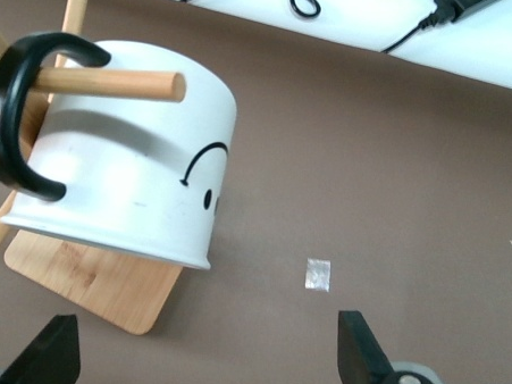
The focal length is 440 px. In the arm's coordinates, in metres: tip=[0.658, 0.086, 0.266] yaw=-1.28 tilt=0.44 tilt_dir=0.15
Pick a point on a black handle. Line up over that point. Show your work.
Black handle: pixel (14, 75)
Where the gripper would land: (211, 320)
Error right in the image: about -0.065 m
Error up in the image: about 0.078 m
Image right, in the arm's axes = (cos(yaw), sin(yaw)) = (cos(-1.28), sin(-1.28)) = (0.287, -0.958)
Image up, in the arm's axes = (-sin(yaw), cos(yaw)) = (0.958, 0.287)
Move = error right * image right + error up * image up = -0.065 * (0.287, -0.958) + 0.078 * (0.958, 0.287) = (0.056, 0.085) m
Goal = tip + move = (0.658, 0.086) + (0.056, 0.085) = (0.714, 0.171) m
Distance to move = sqrt(0.056^2 + 0.085^2) = 0.102 m
Already lined up (within 0.02 m)? 0.102 >= 0.02, so no
